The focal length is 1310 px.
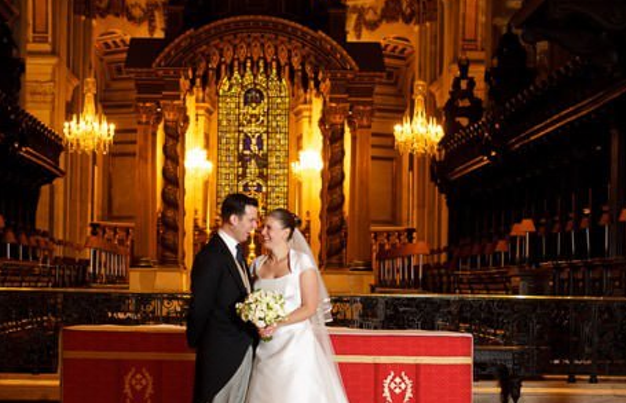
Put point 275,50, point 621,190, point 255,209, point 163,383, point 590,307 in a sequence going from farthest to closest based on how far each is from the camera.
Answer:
point 275,50, point 621,190, point 590,307, point 163,383, point 255,209

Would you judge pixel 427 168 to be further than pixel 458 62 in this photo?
Yes

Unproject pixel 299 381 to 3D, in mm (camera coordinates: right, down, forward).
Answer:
(-71, 931, 6782)

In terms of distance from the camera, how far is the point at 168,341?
27.0ft

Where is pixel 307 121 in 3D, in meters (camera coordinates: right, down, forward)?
(-0.16, -2.34, 38.65)

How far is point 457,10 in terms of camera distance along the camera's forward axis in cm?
3364

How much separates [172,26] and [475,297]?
18.3 m

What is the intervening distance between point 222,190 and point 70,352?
100 ft

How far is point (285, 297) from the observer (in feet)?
22.4

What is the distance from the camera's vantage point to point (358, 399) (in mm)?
8102

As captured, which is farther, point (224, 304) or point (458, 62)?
point (458, 62)

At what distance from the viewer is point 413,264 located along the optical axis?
2691 centimetres

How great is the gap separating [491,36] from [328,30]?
3.61 metres

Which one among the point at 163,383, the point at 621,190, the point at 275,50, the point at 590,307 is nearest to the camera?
the point at 163,383

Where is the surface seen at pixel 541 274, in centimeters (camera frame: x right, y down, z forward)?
(290, 93, 1679)

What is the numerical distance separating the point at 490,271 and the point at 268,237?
15147 mm

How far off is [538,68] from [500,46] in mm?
1775

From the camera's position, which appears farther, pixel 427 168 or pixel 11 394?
pixel 427 168

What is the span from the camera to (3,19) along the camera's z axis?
17.2 metres

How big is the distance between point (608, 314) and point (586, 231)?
666cm

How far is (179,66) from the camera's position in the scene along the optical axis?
27.1 metres

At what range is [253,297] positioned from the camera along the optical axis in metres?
6.60

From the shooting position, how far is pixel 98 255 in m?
25.7
